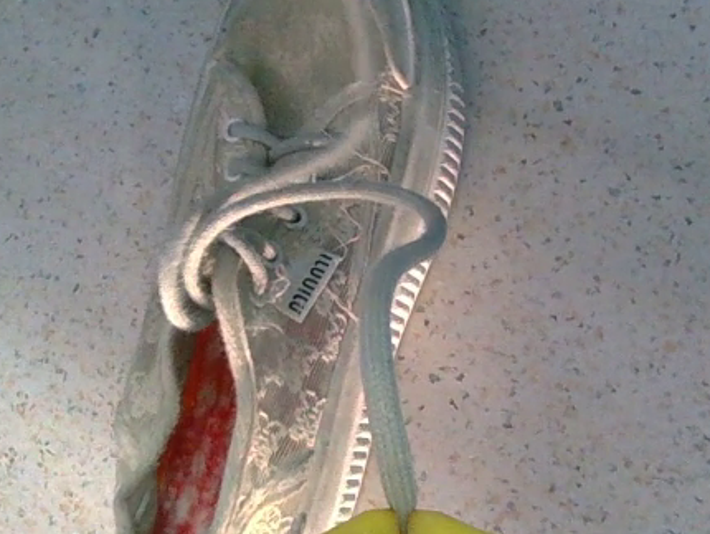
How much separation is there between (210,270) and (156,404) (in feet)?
0.158

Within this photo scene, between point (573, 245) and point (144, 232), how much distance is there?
0.183m

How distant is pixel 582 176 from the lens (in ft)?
0.778

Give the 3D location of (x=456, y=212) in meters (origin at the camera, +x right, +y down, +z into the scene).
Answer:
(0.039, -0.021, 0.250)

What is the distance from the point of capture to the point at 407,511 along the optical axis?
0.096m

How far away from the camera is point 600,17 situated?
248mm

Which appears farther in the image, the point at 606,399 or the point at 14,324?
the point at 14,324

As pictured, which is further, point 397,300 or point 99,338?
point 99,338

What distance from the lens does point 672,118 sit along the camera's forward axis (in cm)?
23.1

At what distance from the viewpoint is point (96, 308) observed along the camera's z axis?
0.959 feet

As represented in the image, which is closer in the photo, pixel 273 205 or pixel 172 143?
pixel 273 205

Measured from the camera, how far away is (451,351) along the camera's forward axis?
0.239 m

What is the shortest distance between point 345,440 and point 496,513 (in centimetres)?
6.1

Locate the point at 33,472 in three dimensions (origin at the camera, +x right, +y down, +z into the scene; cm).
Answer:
(-14.0, 9.0, 28.5)

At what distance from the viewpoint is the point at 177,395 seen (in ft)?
0.666

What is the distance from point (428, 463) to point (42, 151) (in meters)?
0.234

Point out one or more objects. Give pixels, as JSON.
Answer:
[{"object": "pale flat lace", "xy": [387, 400]}]

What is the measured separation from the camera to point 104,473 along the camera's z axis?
0.898ft
